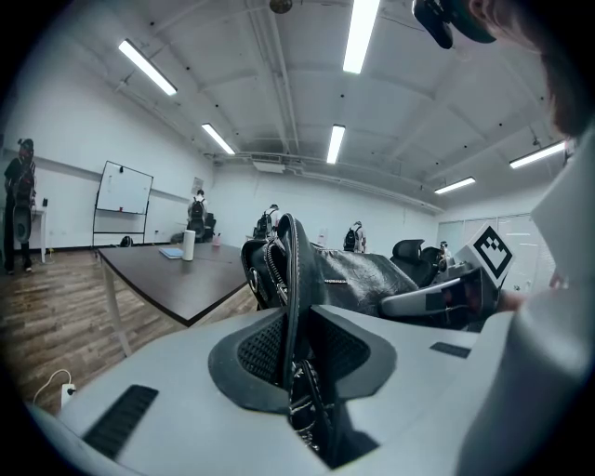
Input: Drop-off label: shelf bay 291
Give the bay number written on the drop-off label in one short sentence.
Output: The drop-off label gives bay number 291.
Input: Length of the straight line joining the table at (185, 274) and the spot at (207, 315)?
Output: ~0.30m
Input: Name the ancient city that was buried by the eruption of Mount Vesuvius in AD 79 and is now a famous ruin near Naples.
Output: Pompeii
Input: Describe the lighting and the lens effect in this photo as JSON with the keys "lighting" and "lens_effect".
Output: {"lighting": "bright overhead strip lights", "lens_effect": "wide fisheye distortion with dark corners"}
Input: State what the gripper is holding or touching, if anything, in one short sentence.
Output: The gripper is holding a shiny black leather-like item with metal zips.
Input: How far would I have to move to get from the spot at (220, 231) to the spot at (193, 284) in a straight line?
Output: ~4.77m
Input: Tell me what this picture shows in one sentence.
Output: A fisheye view from a gripper shows a shiny black item between its jaws in a white-walled room with a wooden floor, a dark table, a whiteboard and several people in the background.
